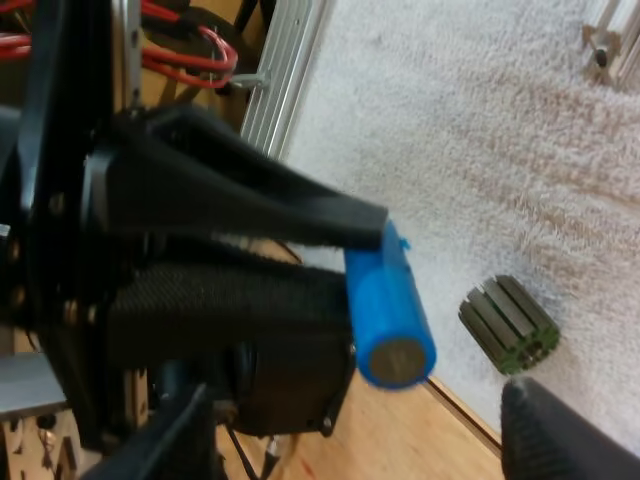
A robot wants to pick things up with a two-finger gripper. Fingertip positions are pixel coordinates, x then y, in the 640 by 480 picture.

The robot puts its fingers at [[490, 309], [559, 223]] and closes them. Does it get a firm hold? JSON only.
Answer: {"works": false, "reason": "finger_hits_object"}

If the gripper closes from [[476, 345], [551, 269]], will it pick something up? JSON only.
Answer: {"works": true}

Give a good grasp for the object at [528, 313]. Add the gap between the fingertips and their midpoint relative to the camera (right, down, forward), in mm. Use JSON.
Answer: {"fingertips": [[476, 358], [559, 264]], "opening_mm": 79, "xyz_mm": [108, 37, 353]}

